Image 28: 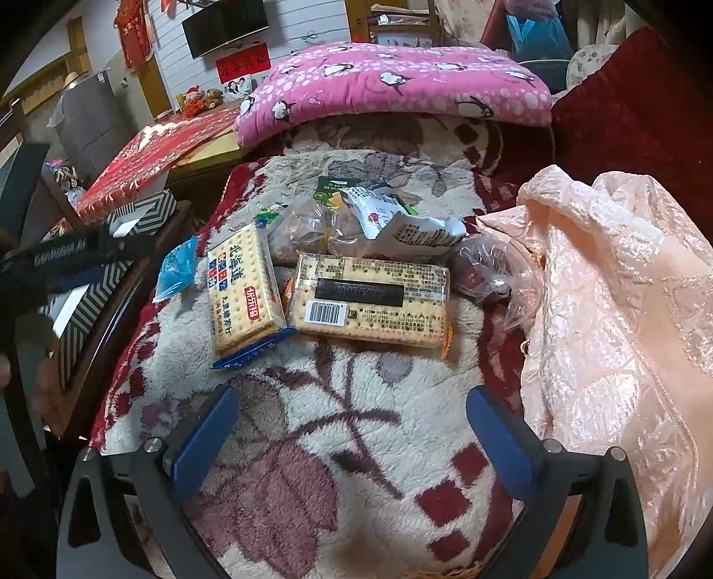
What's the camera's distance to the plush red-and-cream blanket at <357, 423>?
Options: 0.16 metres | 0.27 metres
0.16 metres
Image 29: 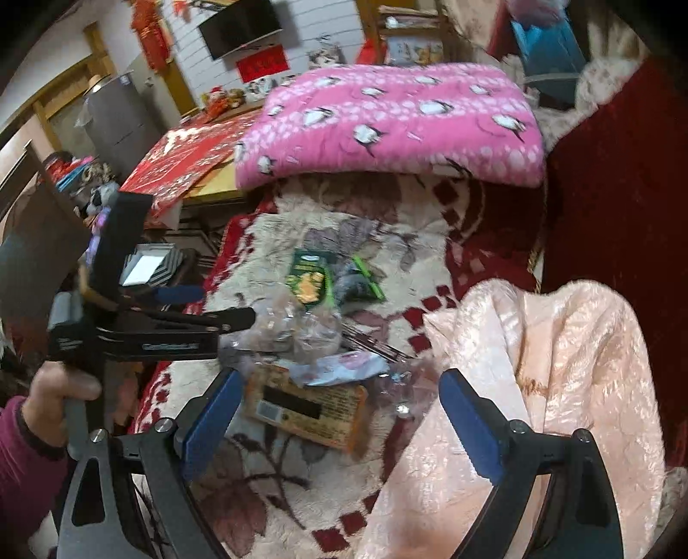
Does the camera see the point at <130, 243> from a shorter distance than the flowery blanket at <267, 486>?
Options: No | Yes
Yes
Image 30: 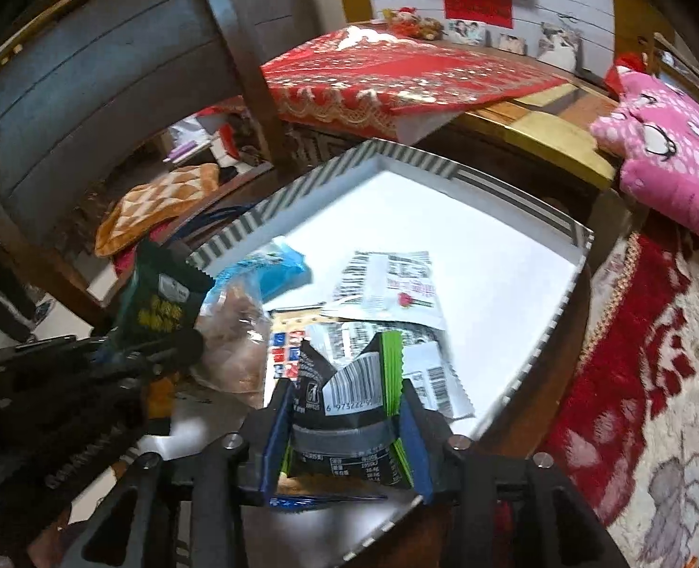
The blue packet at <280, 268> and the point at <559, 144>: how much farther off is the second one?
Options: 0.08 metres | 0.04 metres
0.08 metres
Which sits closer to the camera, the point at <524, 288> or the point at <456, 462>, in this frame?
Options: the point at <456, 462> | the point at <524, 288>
the point at <456, 462>
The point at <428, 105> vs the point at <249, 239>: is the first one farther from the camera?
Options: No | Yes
Yes
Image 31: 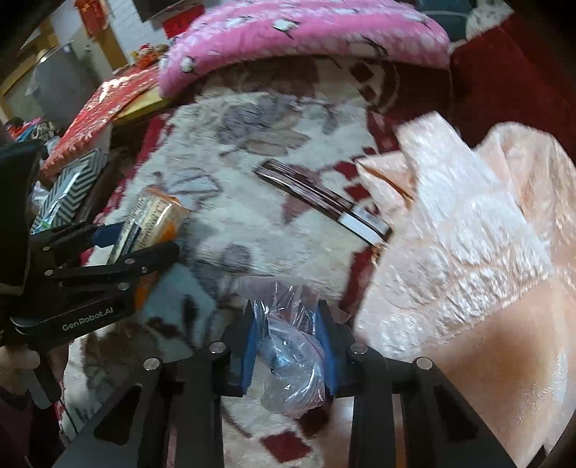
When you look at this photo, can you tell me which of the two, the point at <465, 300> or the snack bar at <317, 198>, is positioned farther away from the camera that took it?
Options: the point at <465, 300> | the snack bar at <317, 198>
the snack bar at <317, 198>
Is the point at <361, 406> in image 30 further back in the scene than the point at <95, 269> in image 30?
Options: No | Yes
No
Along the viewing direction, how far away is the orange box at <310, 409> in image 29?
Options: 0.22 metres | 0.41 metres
0.22 metres
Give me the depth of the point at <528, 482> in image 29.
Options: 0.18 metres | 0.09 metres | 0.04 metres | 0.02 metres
0.04 metres
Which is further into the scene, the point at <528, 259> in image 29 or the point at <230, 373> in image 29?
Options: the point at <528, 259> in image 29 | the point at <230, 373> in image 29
the point at <528, 259> in image 29
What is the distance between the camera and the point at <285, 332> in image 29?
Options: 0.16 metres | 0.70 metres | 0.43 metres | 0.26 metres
0.26 metres
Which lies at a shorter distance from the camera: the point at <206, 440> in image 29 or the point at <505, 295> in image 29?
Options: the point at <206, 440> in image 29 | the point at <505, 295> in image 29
the point at <206, 440> in image 29
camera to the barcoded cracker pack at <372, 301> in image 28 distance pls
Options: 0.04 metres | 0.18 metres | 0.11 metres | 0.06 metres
0.18 metres
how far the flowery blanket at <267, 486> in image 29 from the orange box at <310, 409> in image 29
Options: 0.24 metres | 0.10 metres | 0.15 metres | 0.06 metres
0.10 metres
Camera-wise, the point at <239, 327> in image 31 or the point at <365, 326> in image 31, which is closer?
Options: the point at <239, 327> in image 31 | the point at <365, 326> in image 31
the point at <239, 327> in image 31
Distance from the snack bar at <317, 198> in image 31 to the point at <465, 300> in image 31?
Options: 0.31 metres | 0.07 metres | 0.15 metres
0.15 metres
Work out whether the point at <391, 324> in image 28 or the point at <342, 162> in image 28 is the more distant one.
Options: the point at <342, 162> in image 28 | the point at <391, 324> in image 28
the point at <342, 162> in image 28
